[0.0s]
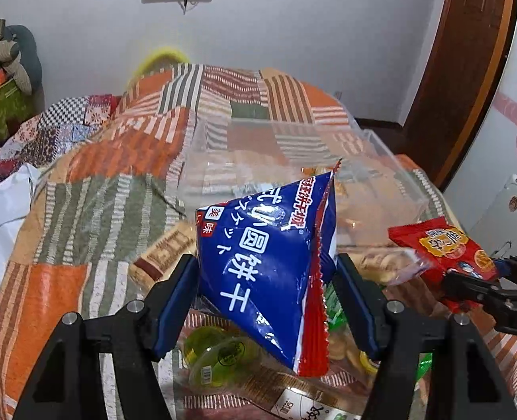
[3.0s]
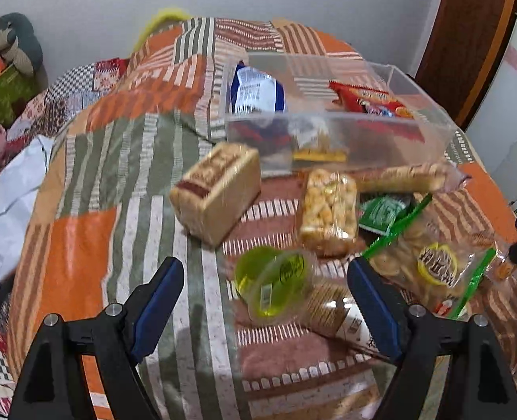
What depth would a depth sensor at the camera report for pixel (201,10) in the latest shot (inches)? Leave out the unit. 41.4
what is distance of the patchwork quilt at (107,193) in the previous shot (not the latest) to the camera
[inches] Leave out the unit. 10.4
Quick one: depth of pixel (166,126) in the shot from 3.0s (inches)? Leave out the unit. 10.6
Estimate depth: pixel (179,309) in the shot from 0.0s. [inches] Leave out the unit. 3.3
